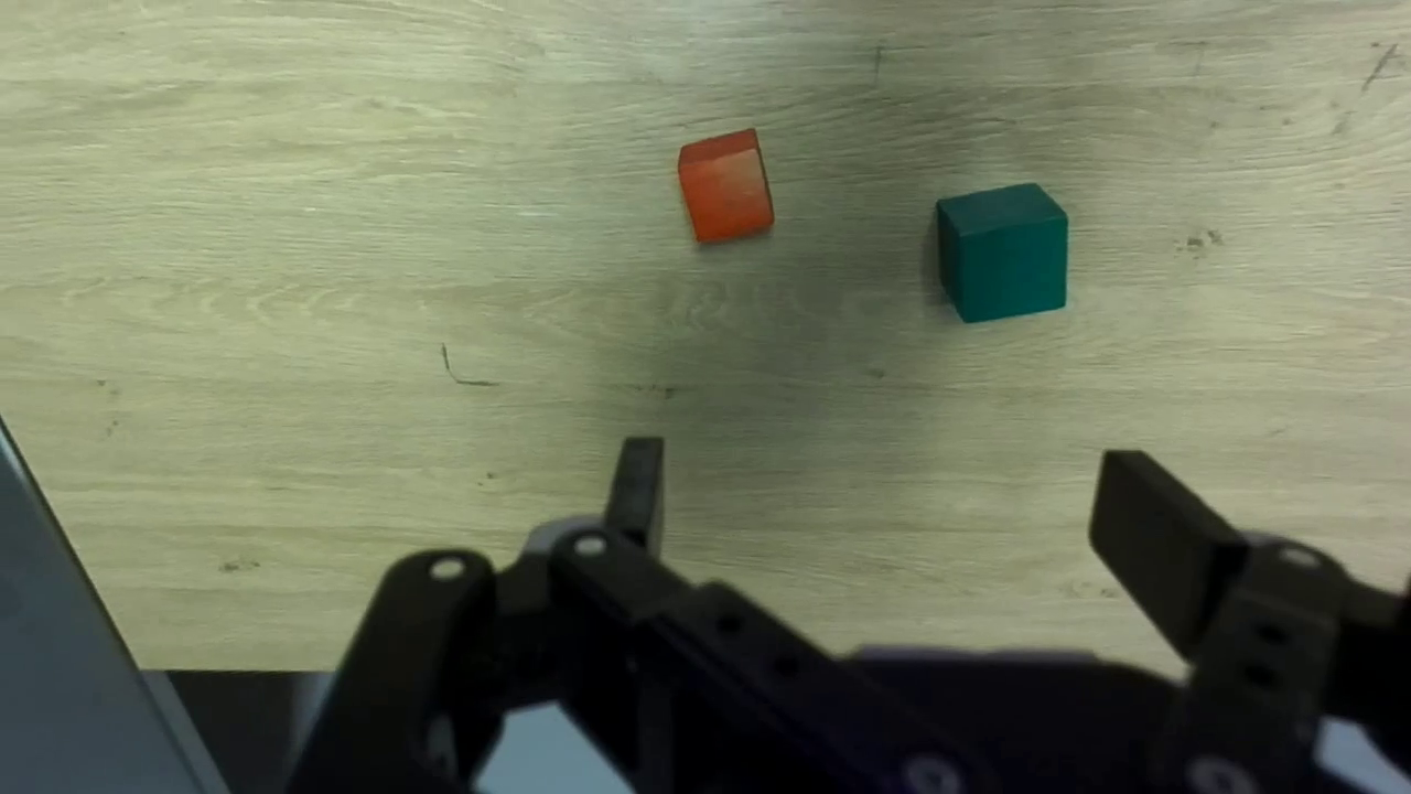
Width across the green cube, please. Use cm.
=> 5.9 cm
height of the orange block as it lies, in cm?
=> 2.1 cm
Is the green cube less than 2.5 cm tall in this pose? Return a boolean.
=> False
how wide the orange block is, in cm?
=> 4.0 cm
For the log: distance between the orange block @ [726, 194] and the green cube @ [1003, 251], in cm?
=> 13.4 cm
